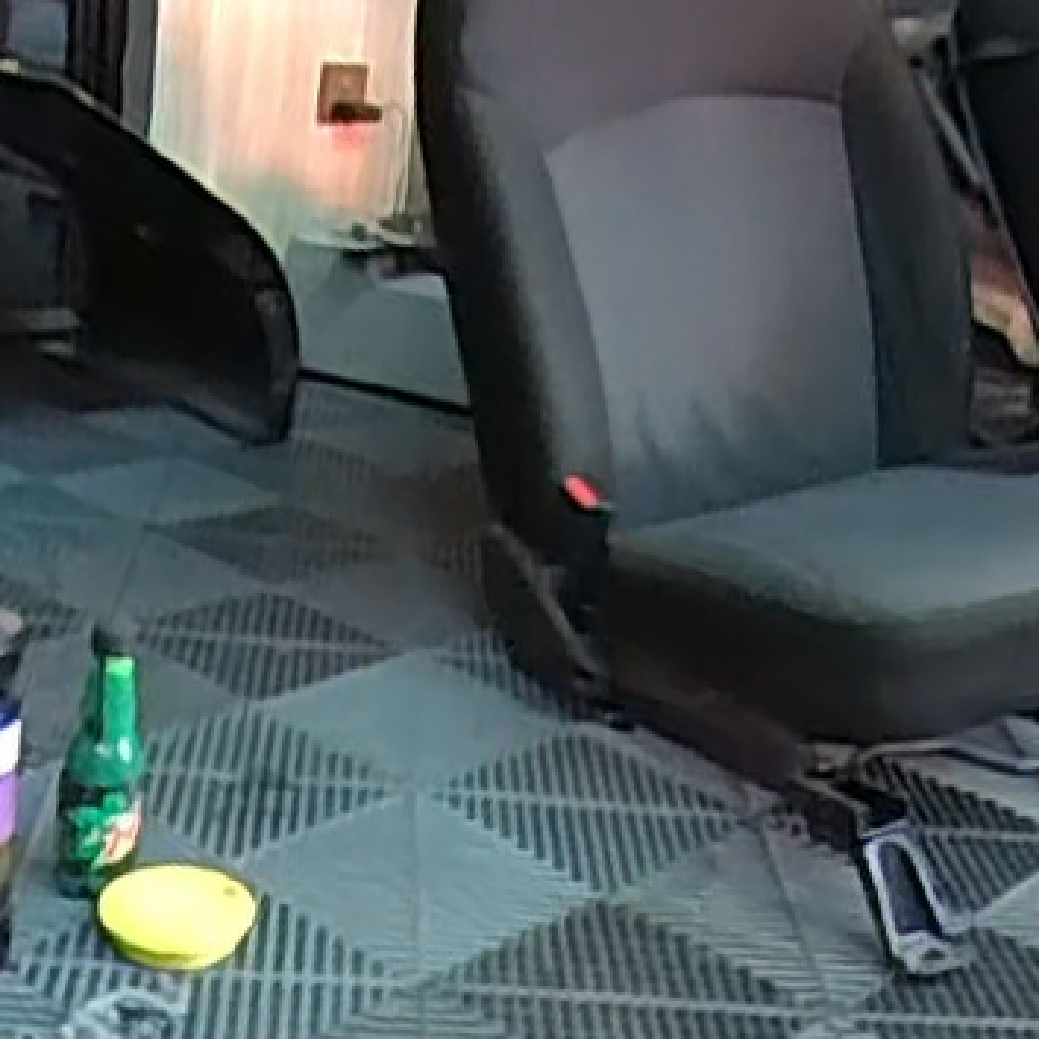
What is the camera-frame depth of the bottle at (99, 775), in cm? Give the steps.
Edges: (112, 622), (94, 894)
Actual span across the line of sight ≈ 18.5 cm
Span in pixels = √((112 − 94)² + (894 − 622)²) = 273 px
Focal length ≈ 1900 px
Distance from the camera = focal length × actual span / span in pixels = 1900 × 18.5 / 273 = 128.8 cm
